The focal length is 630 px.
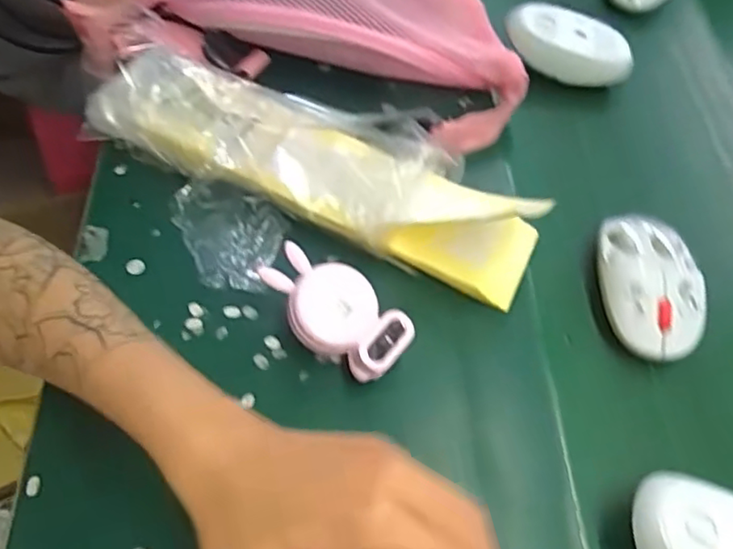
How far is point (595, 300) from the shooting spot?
420 millimetres

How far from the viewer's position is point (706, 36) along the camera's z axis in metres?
1.040

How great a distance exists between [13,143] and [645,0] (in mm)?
1545

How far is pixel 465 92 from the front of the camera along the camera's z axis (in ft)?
1.647

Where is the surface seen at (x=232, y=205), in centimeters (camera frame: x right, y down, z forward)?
(-8.5, -4.4, 40.0)

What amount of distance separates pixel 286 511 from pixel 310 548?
0.016 metres

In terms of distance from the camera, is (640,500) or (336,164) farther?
(336,164)

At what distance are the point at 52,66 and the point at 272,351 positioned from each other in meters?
0.516

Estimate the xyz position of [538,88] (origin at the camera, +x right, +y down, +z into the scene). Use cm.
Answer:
(14.8, -16.0, 53.7)

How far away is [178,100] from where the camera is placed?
1.423 ft

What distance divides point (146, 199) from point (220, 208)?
7.4cm

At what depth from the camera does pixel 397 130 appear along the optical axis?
41.3 centimetres

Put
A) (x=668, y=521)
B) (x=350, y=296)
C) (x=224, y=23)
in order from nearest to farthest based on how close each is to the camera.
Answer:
(x=668, y=521) → (x=350, y=296) → (x=224, y=23)

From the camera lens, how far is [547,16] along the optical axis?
0.510 m

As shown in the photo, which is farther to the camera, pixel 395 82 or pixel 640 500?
pixel 395 82

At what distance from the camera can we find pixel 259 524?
0.230m

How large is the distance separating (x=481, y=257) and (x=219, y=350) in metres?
0.176

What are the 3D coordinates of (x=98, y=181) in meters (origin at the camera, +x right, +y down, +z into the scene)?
(-0.190, -0.066, 0.443)

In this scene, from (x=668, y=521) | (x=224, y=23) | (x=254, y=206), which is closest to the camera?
(x=668, y=521)

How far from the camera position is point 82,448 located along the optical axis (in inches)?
13.50

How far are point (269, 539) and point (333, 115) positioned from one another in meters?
0.286

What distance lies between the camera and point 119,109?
1.373 feet

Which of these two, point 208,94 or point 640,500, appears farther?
point 208,94
